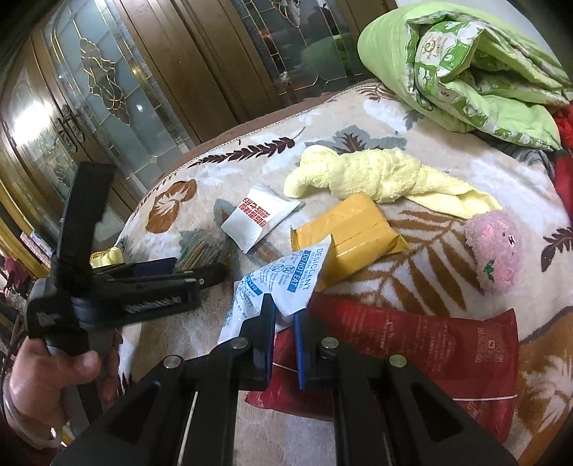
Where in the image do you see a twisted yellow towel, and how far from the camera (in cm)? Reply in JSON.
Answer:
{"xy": [376, 176], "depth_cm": 15.9}

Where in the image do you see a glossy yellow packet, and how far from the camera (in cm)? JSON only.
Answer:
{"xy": [353, 238], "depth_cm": 13.4}

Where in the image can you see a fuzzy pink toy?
(495, 251)

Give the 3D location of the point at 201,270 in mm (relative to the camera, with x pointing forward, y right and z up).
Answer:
(171, -67, -22)

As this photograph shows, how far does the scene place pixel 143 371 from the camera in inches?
5.96

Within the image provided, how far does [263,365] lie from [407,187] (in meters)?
0.161

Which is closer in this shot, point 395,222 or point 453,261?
point 453,261

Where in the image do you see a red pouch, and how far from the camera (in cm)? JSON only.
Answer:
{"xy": [423, 350], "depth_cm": 8.4}

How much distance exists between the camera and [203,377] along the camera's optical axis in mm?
56

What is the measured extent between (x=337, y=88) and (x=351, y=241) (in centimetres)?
82.7

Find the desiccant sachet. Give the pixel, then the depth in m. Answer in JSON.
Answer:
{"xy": [282, 280], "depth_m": 0.114}

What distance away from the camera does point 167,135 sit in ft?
2.669

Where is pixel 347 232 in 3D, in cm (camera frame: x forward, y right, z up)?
(13.9, 4.1, 0.7)

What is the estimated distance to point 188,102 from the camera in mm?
697

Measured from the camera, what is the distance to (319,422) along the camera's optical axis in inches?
3.80

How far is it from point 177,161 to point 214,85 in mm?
420

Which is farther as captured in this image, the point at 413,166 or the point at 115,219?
the point at 115,219

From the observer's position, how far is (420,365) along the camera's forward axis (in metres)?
0.080

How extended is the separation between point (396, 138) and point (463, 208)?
0.140 m

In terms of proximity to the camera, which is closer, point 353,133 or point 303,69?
point 353,133

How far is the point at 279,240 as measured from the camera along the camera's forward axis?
0.641 feet

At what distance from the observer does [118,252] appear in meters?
0.218
